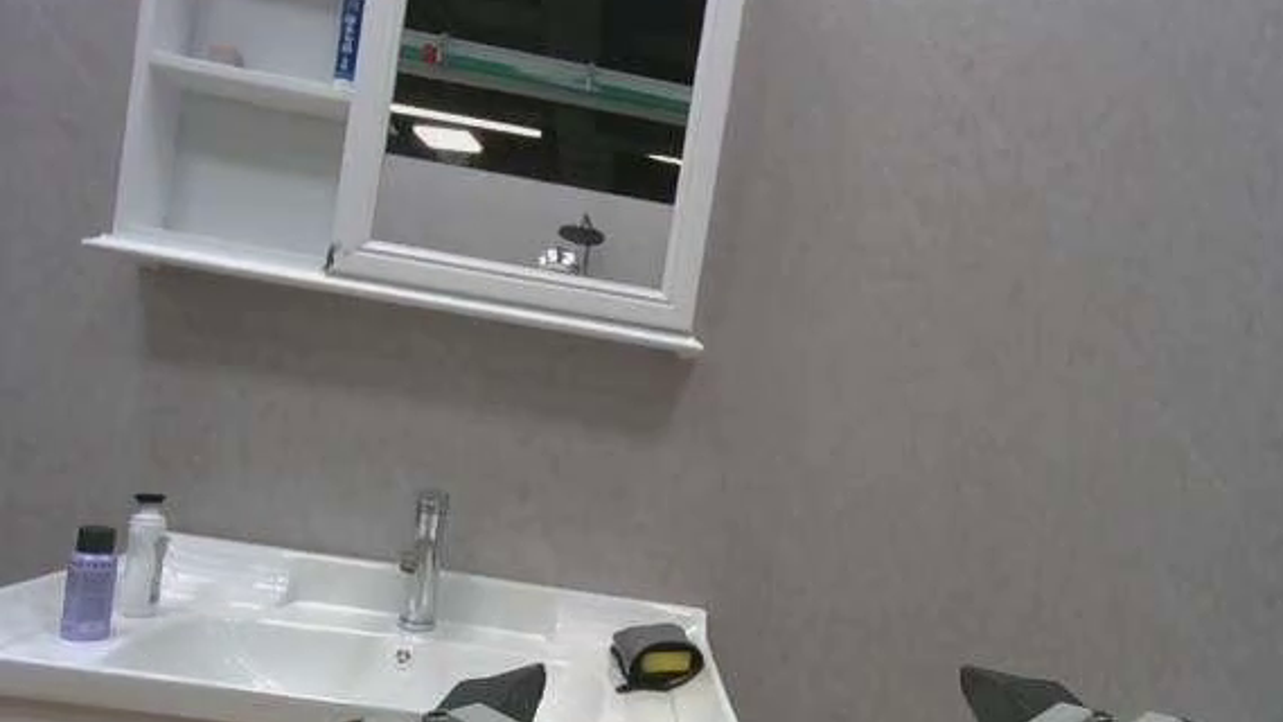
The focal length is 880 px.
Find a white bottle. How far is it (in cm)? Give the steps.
Position in the image: (147, 540)
Endpoints: (136, 617), (154, 494)
Span in pixels = √((154 - 136)² + (617 - 494)²) = 124 px
Real span ≈ 14.8 cm
Distance = focal length · real span / span in pixels = 880 · 14.8 / 124 = 105.0 cm
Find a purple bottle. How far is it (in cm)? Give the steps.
Position in the image: (93, 562)
Endpoints: (83, 639), (97, 527)
Span in pixels = √((97 - 83)² + (639 - 527)²) = 113 px
Real span ≈ 12.4 cm
Distance = focal length · real span / span in pixels = 880 · 12.4 / 113 = 96.6 cm
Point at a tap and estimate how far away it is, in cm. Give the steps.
Position in the image: (422, 558)
Endpoints: (414, 631), (428, 489)
Span in pixels = √((428 - 414)² + (631 - 489)²) = 143 px
Real span ≈ 20.1 cm
Distance = focal length · real span / span in pixels = 880 · 20.1 / 143 = 123.7 cm
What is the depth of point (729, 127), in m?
1.278
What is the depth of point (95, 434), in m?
1.241
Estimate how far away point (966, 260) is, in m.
1.322
